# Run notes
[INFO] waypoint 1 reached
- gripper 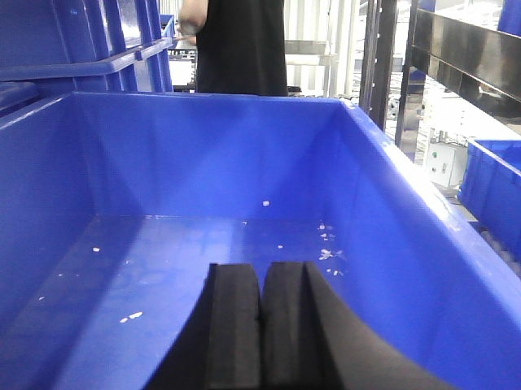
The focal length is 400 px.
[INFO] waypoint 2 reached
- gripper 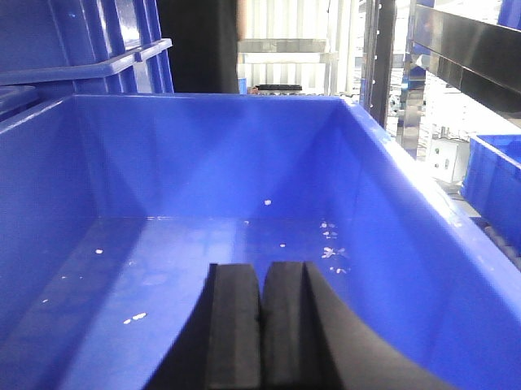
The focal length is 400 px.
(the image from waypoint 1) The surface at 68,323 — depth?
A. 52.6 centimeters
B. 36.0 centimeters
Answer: B
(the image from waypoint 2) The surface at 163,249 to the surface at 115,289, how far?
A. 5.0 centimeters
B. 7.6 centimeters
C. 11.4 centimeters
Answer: B
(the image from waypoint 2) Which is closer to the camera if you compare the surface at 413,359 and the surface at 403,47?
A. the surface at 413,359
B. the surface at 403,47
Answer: A
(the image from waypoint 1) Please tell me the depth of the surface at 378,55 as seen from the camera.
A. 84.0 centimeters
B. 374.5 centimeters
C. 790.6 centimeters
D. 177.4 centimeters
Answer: A
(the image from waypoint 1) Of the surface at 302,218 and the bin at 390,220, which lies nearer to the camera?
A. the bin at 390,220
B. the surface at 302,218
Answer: A
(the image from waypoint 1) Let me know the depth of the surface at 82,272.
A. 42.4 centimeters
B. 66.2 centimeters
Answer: A
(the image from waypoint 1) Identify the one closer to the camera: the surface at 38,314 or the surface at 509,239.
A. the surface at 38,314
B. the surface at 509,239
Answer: A
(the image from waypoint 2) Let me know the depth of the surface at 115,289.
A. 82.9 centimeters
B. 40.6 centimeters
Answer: B
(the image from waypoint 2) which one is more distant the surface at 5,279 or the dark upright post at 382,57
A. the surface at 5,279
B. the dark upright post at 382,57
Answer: B
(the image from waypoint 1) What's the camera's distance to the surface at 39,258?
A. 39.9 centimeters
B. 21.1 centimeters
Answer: A
